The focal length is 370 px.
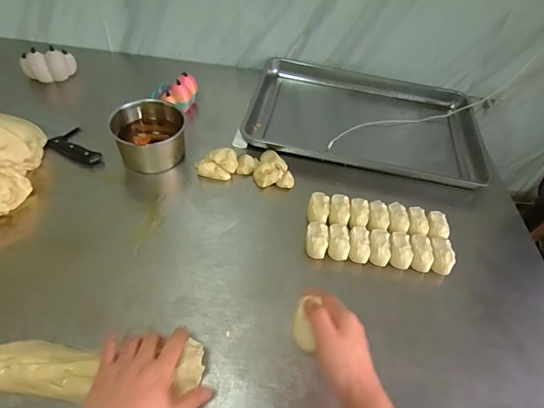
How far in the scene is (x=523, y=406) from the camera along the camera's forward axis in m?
0.540

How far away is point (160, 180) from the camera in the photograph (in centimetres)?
85.0

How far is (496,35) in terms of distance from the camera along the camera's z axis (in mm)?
1006

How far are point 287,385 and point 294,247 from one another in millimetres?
260

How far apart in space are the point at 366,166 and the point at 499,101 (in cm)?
60.8

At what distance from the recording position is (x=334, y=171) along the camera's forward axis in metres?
0.881

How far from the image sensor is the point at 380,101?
1.148 m

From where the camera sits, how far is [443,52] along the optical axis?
107.8cm

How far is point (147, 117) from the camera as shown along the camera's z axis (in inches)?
33.55

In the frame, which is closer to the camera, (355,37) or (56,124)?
(56,124)

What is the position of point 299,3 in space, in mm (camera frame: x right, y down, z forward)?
(76, -549, 1005)

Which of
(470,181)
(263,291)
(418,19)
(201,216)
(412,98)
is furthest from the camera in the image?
(412,98)

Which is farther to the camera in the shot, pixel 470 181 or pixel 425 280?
pixel 470 181

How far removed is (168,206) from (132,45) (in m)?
0.673

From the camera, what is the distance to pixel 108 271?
68.0 centimetres

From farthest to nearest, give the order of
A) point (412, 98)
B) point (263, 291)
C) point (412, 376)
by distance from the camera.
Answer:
point (412, 98) → point (263, 291) → point (412, 376)

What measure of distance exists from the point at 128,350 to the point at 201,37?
0.950 metres

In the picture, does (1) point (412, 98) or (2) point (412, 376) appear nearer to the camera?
(2) point (412, 376)

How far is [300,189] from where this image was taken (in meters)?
0.844

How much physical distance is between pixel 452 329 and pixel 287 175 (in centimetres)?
44.7

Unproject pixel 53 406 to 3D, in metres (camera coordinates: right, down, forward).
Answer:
(-0.299, 0.278, 0.517)

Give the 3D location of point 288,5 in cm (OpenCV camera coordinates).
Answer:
(4.6, -54.6, 101.0)

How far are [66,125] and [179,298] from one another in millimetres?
580
